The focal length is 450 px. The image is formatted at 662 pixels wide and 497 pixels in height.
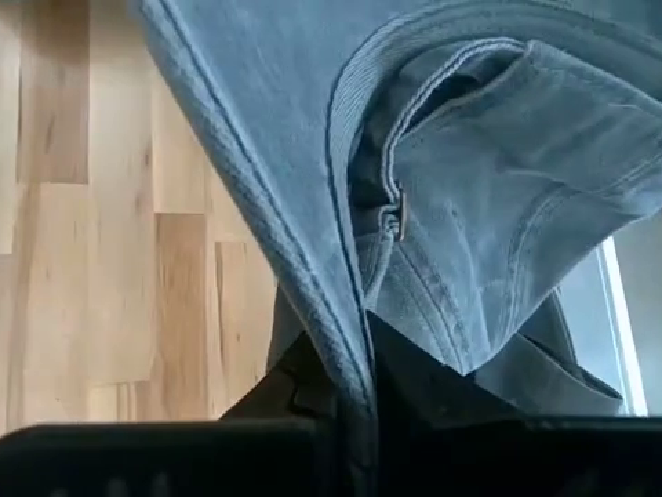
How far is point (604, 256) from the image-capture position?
1.002ft

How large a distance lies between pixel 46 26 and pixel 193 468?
1.268ft

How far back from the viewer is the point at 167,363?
302mm

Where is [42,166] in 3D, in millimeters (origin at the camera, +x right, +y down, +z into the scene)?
(-197, -56, 292)

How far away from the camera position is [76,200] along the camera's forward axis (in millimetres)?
297

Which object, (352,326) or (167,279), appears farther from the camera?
(167,279)

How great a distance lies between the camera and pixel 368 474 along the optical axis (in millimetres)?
74

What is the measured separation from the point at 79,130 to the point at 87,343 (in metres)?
0.15

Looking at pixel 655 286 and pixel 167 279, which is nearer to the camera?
pixel 167 279

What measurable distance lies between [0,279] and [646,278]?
2678 mm

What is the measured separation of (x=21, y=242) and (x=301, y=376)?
0.936 feet

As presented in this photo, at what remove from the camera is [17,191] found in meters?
0.28

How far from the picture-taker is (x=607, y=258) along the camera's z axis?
0.31 meters

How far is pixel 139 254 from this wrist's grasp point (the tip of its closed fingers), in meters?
0.24

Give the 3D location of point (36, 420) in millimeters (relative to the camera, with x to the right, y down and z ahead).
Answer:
(-179, 105, 259)

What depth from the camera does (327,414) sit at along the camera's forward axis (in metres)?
0.06

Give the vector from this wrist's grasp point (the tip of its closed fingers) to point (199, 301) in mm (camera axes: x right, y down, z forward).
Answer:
(-101, 20, 212)

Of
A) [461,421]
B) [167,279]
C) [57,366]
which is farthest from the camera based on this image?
[167,279]

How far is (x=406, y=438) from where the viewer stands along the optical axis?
0.07 metres

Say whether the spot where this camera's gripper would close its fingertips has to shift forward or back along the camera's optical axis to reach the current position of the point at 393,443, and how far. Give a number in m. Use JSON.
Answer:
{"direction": "back", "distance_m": 0.039}

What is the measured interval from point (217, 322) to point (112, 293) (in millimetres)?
75

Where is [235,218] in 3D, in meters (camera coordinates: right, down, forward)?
(-0.076, -0.024, 0.350)

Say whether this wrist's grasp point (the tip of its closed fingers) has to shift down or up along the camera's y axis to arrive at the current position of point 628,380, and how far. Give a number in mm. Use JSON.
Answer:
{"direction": "down", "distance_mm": 64}

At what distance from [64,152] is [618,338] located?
39.4 centimetres

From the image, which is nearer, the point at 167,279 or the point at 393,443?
the point at 393,443

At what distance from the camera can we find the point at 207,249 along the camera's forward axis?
0.33 metres

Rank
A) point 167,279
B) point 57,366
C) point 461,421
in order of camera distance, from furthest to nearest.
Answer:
1. point 167,279
2. point 57,366
3. point 461,421
